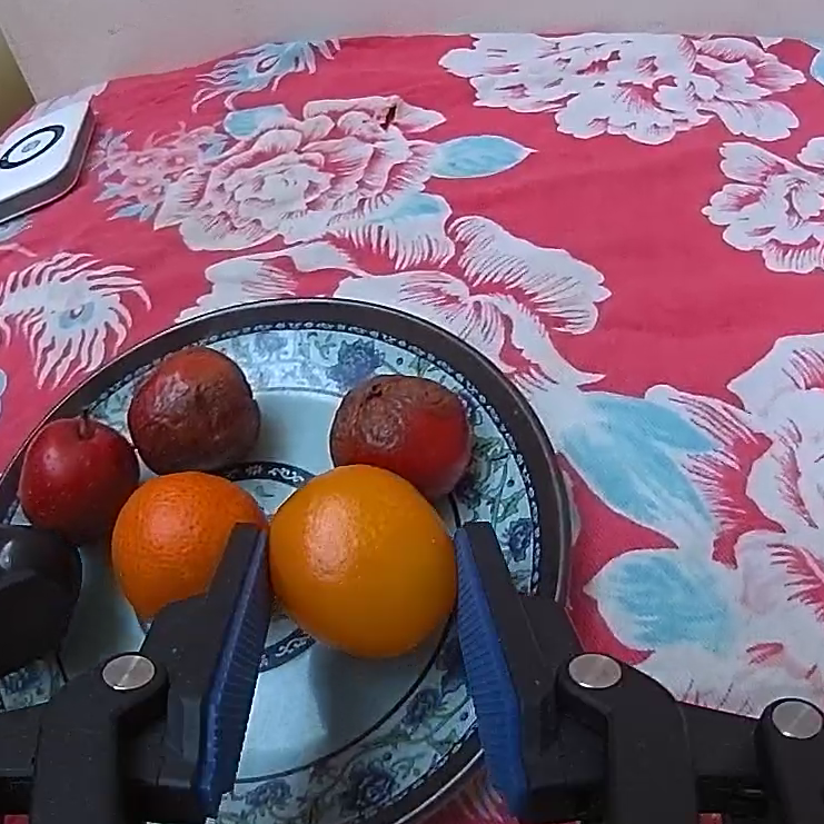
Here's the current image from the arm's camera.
Picture a shutter sliding up over the image from the bottom. Which gets covered first: the dark fruit seen at <195, 415> or the orange seen at <361, 561>?
The orange.
To centre the dark fruit seen at <195, 415> in a zoomed-in view, which direction should the view window pan, right or left?
Left.
If you push the red apple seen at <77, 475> toward the centre of the photo, on which side of it are you, right or left?
Left.
A person stands across from the camera looking straight at it. To that person, is the orange seen at <361, 561> on the right or left side of the red apple?
Left.
